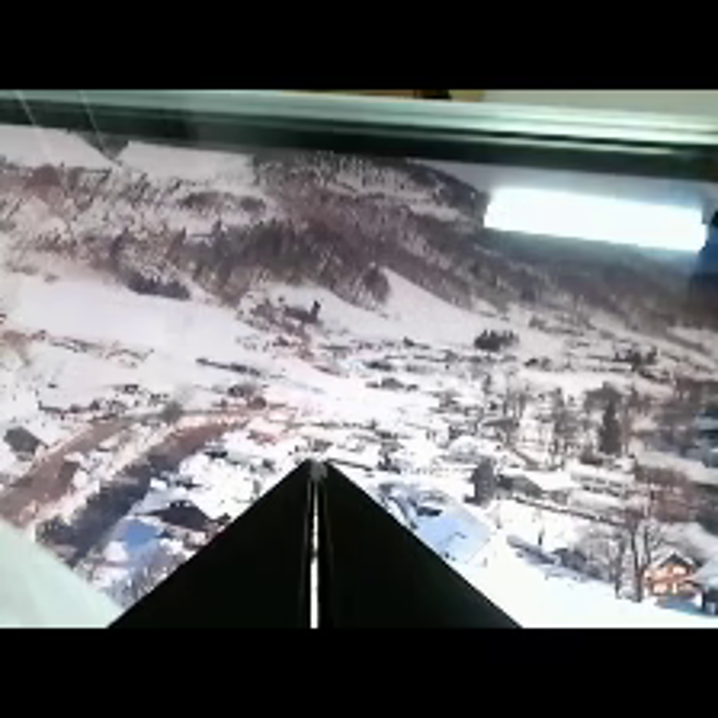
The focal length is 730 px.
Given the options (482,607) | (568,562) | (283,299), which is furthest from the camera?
(283,299)

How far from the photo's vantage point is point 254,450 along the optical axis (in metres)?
0.59

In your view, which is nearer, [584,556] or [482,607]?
[482,607]

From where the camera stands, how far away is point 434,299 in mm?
660

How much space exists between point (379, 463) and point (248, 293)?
232mm

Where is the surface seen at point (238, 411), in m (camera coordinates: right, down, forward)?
(-0.061, 0.011, 0.614)

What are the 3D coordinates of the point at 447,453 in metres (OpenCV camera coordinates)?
(0.103, 0.042, 0.559)

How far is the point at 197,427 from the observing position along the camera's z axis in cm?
61.0

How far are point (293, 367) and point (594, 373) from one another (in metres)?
0.25

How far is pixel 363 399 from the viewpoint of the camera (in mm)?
603

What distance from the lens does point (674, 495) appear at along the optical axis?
1.683 ft

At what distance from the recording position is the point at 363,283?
2.244 ft

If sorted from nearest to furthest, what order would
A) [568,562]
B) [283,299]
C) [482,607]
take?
[482,607] < [568,562] < [283,299]

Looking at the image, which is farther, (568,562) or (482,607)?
(568,562)

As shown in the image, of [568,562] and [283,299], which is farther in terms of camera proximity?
[283,299]

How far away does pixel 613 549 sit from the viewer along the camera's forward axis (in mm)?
495

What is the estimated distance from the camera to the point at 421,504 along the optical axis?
536 millimetres

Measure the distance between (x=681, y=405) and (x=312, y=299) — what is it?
1.050ft

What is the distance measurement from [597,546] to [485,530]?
74 millimetres

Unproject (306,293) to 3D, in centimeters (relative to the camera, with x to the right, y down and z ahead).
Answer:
(-0.5, -9.9, 68.8)

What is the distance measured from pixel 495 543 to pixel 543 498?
51mm

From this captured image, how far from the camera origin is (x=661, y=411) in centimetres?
55.6

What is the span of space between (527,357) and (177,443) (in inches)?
11.67
